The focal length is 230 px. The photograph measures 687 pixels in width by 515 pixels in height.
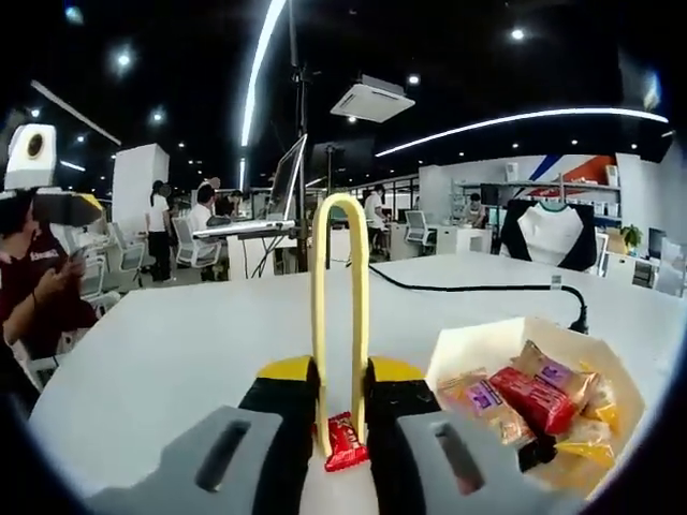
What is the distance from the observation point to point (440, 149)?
15.279 ft

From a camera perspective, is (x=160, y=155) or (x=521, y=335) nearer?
(x=521, y=335)

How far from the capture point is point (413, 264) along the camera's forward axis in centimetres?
62.9

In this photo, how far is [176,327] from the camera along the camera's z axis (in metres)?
0.231

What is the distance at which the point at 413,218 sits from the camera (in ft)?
11.692

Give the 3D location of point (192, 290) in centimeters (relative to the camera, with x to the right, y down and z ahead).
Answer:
(-30.3, 6.9, 38.8)

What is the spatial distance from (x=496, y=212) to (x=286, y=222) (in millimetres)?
3511

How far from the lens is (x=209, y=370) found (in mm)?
163

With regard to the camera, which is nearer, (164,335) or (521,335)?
(521,335)

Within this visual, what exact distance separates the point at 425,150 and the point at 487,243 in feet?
9.520

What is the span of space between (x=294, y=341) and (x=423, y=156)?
5.896 metres

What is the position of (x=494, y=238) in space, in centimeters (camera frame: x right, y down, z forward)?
(257.4, -29.8, 316.7)

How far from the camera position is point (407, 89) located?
251.9 cm

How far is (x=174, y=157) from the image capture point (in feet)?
12.660

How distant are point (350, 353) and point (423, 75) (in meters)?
3.367

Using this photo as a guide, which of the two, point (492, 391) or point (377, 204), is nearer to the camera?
point (492, 391)

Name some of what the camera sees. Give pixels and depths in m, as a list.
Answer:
- red wrapped snack (345, 442): 0.094 m
- white paper container (462, 343): 0.171 m

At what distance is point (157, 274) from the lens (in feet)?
8.396
